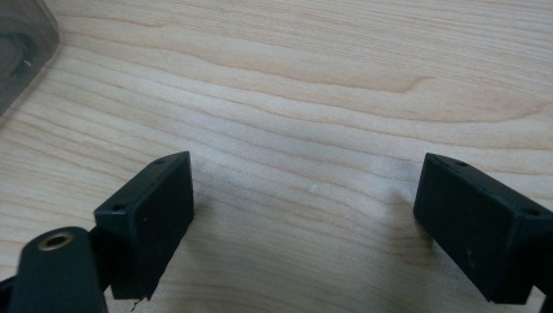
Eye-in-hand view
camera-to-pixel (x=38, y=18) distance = 13.7 centimeters
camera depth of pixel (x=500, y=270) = 6.1 centimeters
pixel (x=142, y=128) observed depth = 11.8 centimeters
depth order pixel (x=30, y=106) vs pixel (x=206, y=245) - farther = pixel (x=30, y=106)
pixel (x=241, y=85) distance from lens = 12.9 centimeters
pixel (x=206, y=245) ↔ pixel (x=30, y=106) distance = 10.4 centimeters
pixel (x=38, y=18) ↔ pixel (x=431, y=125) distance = 18.9 centimeters
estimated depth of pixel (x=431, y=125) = 11.8 centimeters
